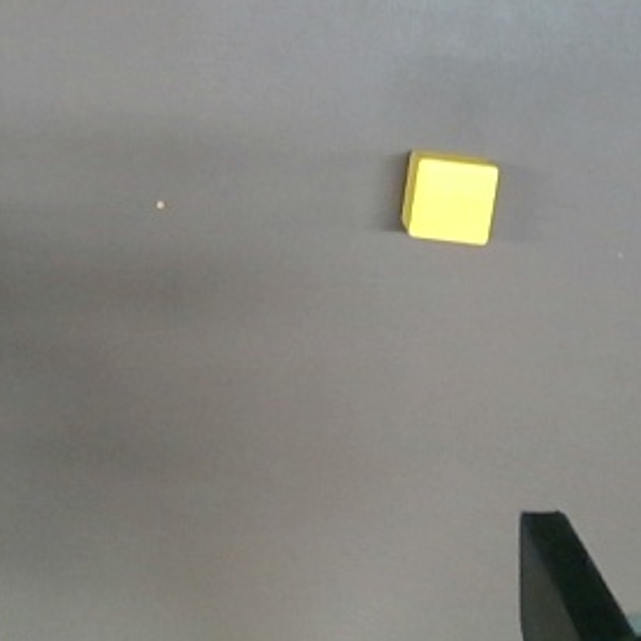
Edge to edge, the block spans 5.5 centimeters.
The distance between the lens and the block is 55.2 centimeters.
